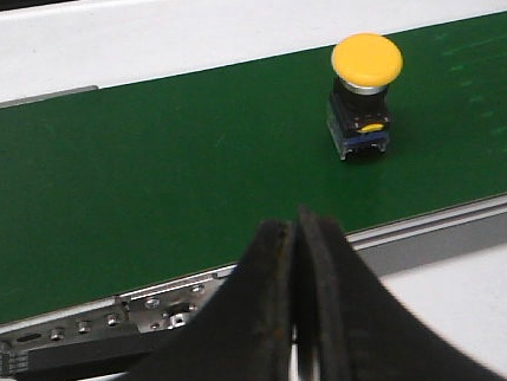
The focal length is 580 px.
The span of the yellow button at column 366, row 60 from edge to edge is 37 millimeters.
Straight-line distance, the green conveyor belt at column 128, row 186 to the yellow button at column 366, row 60: 159 millimeters.
